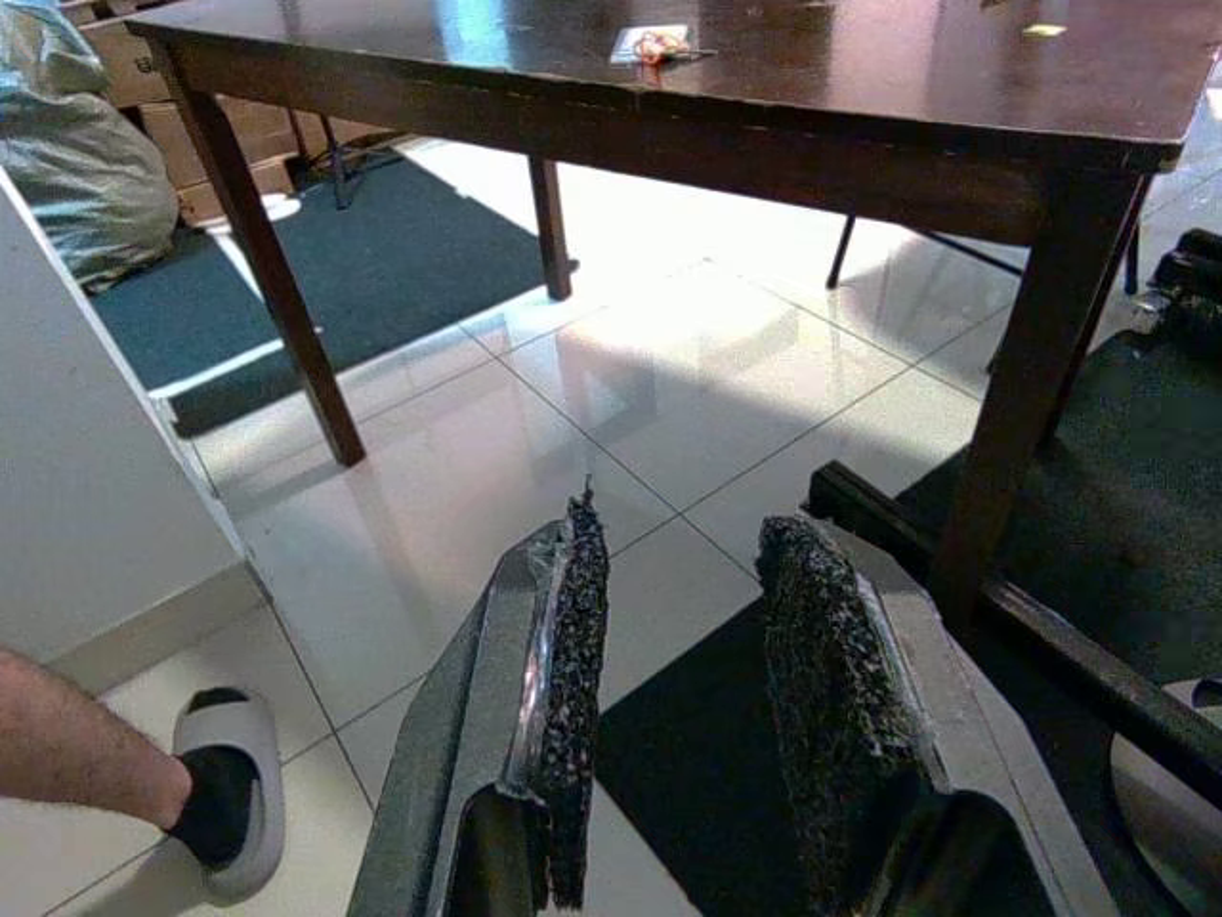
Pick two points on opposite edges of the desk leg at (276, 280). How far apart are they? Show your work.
Physical span ≈ 55.1 cm
Edges: (192, 90), (357, 460)
Span in the image = √((357 - 192)² + (460 - 90)²) = 405 px
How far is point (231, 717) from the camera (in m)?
0.90
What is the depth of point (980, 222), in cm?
46.1
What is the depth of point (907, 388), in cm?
122.1
